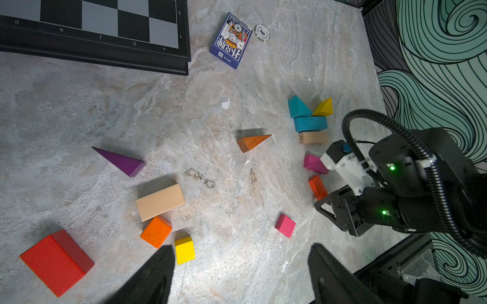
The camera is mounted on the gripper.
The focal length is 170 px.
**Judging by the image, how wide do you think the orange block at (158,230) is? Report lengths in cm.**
2.9 cm

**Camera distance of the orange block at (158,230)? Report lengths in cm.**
23.1 cm

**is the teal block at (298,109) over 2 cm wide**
yep

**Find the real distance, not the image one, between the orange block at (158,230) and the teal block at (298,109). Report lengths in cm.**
33.0 cm

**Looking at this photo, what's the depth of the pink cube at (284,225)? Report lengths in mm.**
326 mm

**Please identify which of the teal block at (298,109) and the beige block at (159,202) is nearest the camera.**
the beige block

